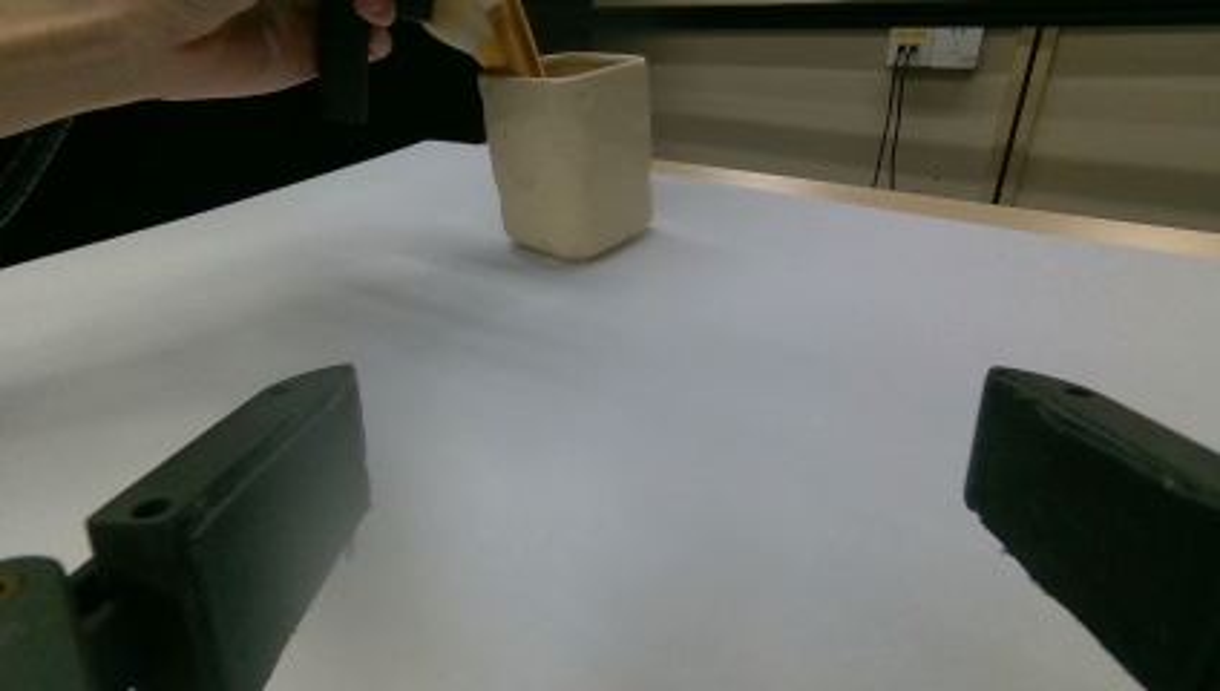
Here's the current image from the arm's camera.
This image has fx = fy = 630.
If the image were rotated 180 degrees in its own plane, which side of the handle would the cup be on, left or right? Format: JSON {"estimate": "left"}
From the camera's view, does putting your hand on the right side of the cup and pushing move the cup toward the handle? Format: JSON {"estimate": "yes"}
